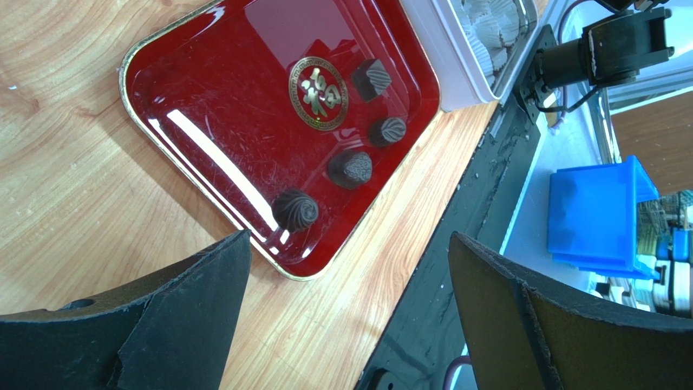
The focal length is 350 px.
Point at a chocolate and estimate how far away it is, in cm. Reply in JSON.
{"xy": [350, 167], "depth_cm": 26.1}
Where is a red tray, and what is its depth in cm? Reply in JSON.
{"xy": [231, 125], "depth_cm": 21.7}
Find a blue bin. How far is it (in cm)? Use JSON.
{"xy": [597, 193], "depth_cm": 50.9}
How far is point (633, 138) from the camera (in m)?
2.085
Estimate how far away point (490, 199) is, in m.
0.435
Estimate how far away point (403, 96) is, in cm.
32.7
